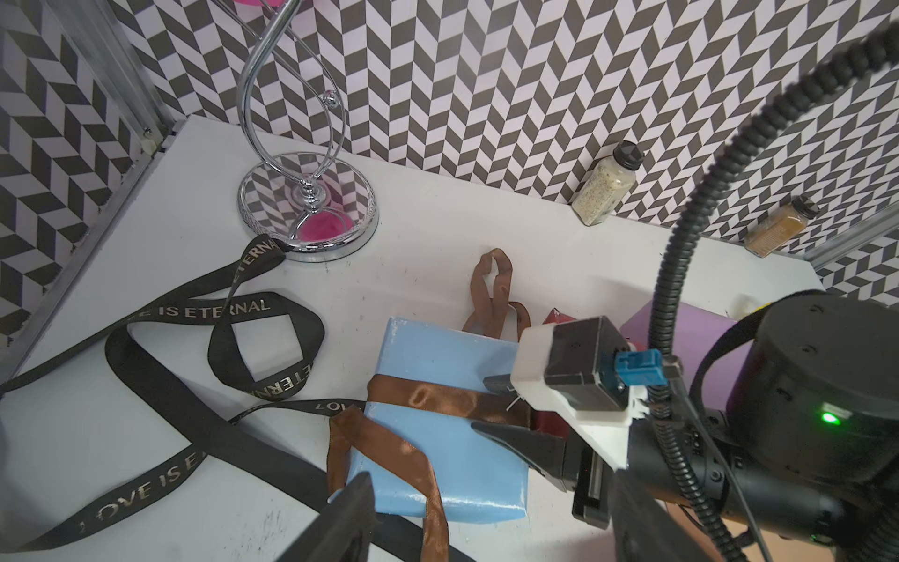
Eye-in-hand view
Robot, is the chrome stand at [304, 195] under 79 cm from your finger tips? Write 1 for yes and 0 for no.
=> 1
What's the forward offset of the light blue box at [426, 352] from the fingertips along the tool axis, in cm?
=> About 15.5 cm.
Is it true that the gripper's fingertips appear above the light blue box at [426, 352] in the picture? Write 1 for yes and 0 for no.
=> 0.
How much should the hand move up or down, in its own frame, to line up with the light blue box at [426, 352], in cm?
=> The gripper should go 7.5 cm down.
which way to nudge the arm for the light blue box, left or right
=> I'm going with left.
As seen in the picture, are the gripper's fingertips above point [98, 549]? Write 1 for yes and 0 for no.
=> 1.
